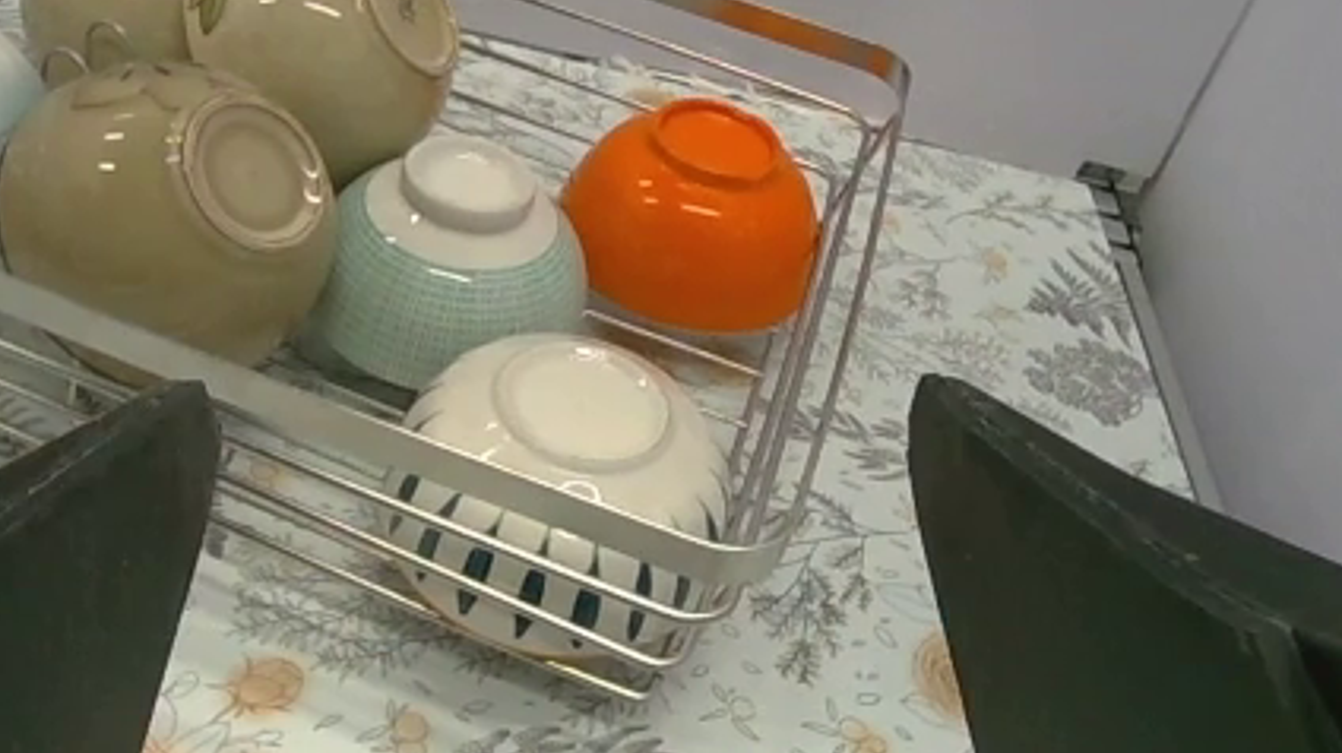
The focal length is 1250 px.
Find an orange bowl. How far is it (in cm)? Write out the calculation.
Location: (691, 210)
Endpoints: (653, 113), (734, 329)
Size in pixels = √((734 − 653)² + (329 − 113)²) = 231 px
Real size ≈ 9.3 cm
Distance = focal length × real size / size in pixels = 1250 × 9.3 / 231 = 50.3 cm
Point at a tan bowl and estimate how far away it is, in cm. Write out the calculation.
Location: (166, 200)
Endpoints: (15, 135), (330, 258)
Size in pixels = √((330 − 15)² + (258 − 135)²) = 338 px
Real size ≈ 10.2 cm
Distance = focal length × real size / size in pixels = 1250 × 10.2 / 338 = 37.7 cm
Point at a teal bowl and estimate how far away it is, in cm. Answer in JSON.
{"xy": [460, 257], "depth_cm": 43.5}
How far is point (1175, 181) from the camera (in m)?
0.699
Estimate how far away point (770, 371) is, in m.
0.529
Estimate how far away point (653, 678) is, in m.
0.379
